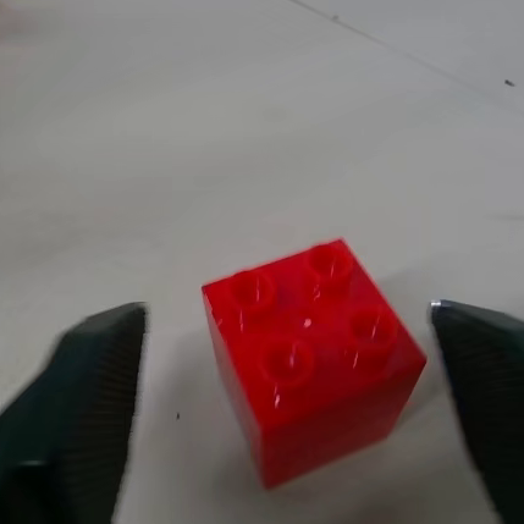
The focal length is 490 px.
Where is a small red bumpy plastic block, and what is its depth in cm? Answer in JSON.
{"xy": [310, 353], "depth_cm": 8.0}
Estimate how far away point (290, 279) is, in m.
0.094
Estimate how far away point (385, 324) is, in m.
0.083
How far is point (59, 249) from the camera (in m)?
0.142
